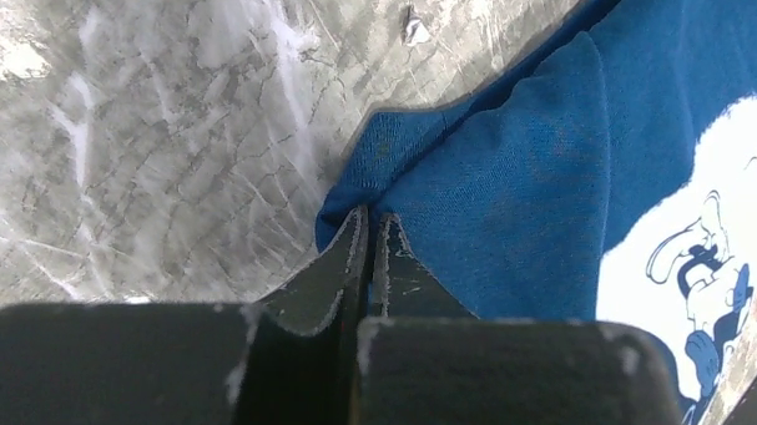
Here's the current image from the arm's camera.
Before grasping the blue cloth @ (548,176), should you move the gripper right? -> yes
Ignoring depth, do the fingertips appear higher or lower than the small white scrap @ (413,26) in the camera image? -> The fingertips are lower in the camera image.
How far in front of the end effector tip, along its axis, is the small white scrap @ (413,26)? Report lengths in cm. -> Approx. 4.8 cm.
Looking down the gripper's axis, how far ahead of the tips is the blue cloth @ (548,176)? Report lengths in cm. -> 2.1 cm in the pointing direction.
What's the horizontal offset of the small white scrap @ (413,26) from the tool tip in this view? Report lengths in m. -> Around 0.010 m to the right.
